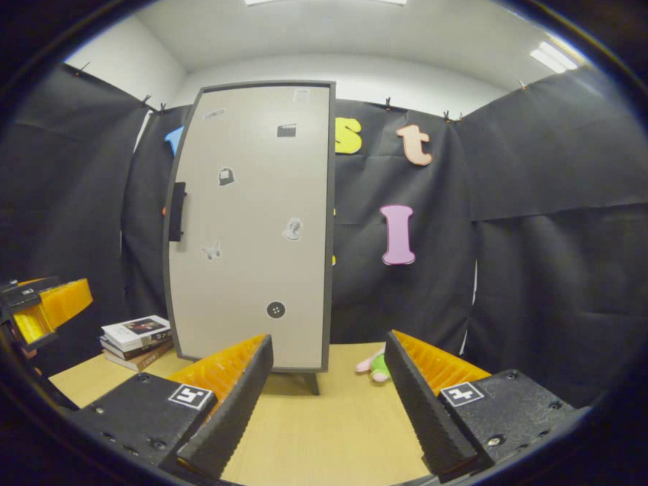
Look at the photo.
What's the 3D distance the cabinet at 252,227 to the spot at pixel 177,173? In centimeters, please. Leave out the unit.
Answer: 26.5
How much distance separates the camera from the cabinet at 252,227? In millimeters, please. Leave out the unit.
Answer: 475
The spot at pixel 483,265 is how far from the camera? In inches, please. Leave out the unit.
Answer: 37.9
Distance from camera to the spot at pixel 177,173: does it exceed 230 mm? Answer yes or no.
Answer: Yes
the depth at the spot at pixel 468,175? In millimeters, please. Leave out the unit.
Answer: 1039
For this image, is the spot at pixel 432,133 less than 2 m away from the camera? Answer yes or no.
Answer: Yes
